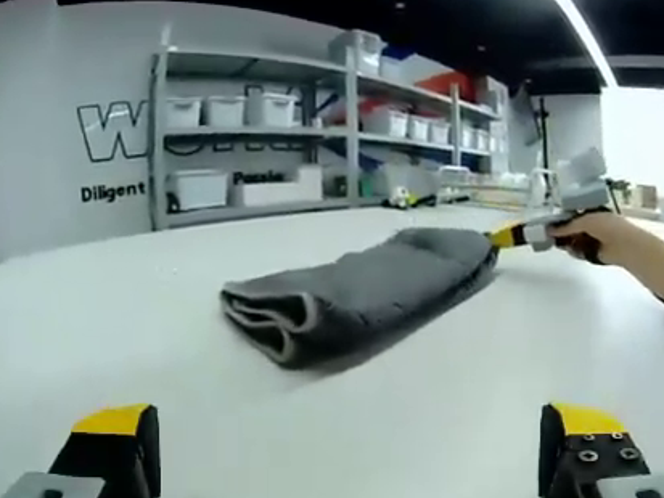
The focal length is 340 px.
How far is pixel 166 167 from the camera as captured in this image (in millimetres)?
2443

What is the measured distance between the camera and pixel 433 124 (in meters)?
3.35

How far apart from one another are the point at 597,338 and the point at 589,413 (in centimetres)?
20.8

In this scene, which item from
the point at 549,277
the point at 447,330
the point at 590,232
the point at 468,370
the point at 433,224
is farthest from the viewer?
the point at 433,224

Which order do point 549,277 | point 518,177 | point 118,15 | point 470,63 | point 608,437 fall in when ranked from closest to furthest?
1. point 608,437
2. point 549,277
3. point 518,177
4. point 118,15
5. point 470,63

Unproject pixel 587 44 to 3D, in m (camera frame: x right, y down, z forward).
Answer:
(2.847, -2.374, 2.502)

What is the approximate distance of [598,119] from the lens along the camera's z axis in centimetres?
415.6

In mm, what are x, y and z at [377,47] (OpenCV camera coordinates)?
(399, -1887, 2767)

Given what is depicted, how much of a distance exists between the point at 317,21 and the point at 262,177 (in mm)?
1854

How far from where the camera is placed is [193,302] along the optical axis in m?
0.37

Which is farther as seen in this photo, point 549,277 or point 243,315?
point 549,277

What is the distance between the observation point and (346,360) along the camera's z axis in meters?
0.24

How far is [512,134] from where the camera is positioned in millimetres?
4971

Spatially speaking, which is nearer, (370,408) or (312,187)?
(370,408)

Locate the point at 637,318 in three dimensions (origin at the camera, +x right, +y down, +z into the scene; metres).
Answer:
(0.318, 0.070, 0.243)

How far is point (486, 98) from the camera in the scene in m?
4.44

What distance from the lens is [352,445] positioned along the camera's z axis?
0.15 meters

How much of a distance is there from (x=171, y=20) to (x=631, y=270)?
3.27m

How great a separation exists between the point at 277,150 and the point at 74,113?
72.66 inches

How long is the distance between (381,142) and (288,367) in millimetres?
3484

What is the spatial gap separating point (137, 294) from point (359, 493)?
0.39m

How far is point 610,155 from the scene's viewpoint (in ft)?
13.37

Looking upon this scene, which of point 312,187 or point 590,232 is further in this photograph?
point 312,187
